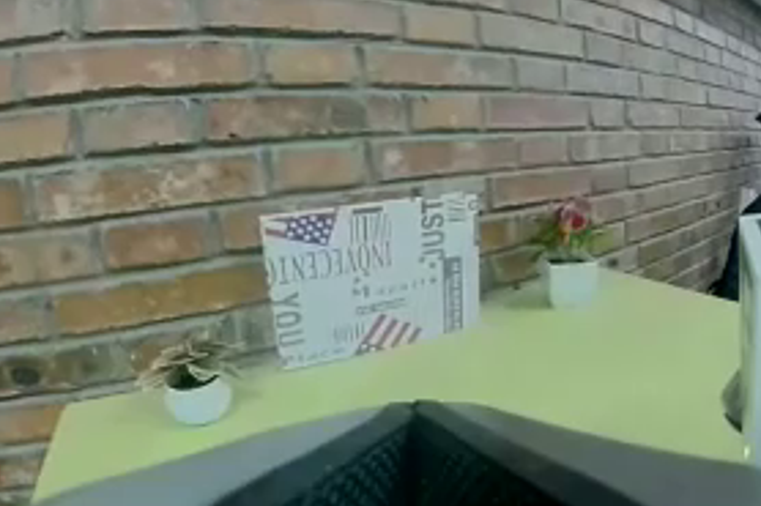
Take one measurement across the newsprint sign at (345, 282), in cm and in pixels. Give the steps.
Physical size ≈ 24.6 cm
Opposite edges: (272, 293), (478, 263)
Size in the image = √((478 - 272)² + (293 - 263)²) = 208 px
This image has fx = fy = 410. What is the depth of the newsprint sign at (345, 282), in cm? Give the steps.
Depth = focal length · physical size / size in the image = 410 · 24.6 / 208 = 48.5 cm
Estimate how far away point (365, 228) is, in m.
0.444
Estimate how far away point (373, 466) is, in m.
0.086
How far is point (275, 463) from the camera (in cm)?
7.6
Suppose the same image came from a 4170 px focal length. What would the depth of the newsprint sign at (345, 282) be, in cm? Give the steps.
Depth = focal length · physical size / size in the image = 4170 · 24.6 / 208 = 493.2 cm
